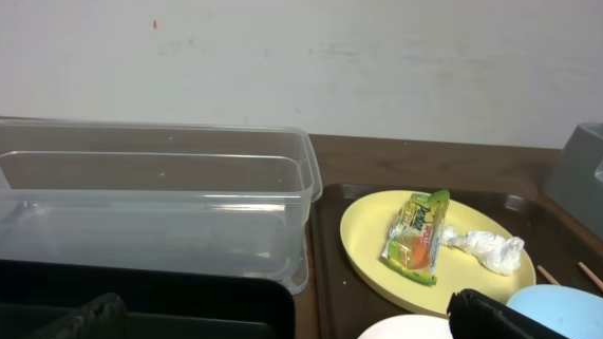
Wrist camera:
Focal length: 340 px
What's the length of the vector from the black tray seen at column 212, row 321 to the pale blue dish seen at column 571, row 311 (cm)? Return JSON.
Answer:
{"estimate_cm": 28.4}
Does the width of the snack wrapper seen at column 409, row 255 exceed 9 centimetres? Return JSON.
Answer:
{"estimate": false}
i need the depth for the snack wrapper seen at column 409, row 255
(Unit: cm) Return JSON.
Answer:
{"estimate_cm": 34.3}
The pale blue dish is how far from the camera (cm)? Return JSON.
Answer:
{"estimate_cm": 26.6}
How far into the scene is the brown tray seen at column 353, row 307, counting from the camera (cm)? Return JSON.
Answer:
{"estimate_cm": 29.6}
